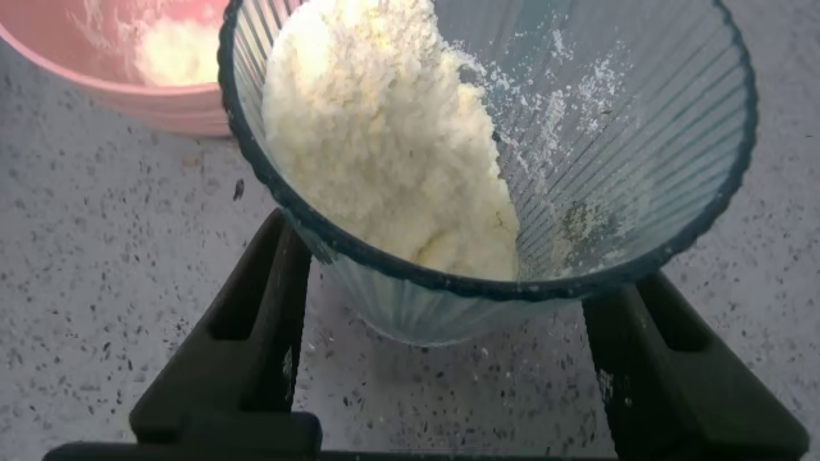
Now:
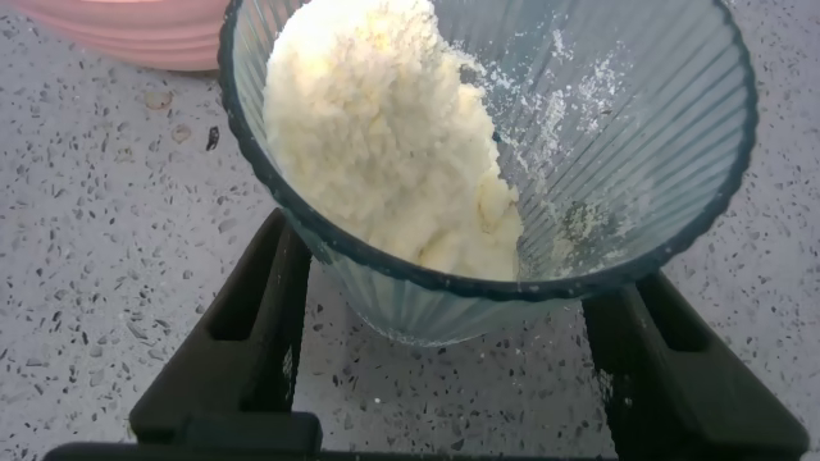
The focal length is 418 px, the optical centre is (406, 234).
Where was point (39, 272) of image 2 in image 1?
[92, 307]
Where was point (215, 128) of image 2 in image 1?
[241, 181]
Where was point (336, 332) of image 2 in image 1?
[345, 358]
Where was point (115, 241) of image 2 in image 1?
[156, 281]
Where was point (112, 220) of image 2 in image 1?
[153, 263]
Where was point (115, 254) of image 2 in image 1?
[156, 291]
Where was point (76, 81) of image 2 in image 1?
[124, 144]
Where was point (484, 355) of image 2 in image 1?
[476, 378]
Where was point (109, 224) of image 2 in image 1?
[151, 266]
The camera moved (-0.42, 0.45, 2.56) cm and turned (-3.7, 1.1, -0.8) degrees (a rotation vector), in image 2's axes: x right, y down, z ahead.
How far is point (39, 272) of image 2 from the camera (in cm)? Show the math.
Same point in image 1: (92, 307)
Lens distortion: small
Without the rotation = (92, 307) rotated by (3.7, -1.1, 0.8) degrees = (81, 276)
Shift in x = 81 - 39 = 42 px
Pixels from centre = 81 - 406 = -325 px
Depth = (focal length · move right - pixels from centre · move ahead) / shift = (418 · (-0.42) - (-325) · 2.56) / 42 = (-175.56 - (-832)) / 42 = 656.44 / 42 = 15.6 cm
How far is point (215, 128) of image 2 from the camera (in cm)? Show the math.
Same point in image 1: (241, 181)
Lens distortion: small
Without the rotation = (241, 181) rotated by (3.7, -1.1, 0.8) degrees = (231, 150)
Shift in y = 150 - 128 = 22 px
Pixels from centre = 150 - 234 = -84 px
Depth = (focal length · move down - pixels from centre · move ahead) / shift = (418 · 0.45 - (-84) · 2.56) / 22 = (188.1 - (-215.04)) / 22 = 403.14 / 22 = 18.3 cm
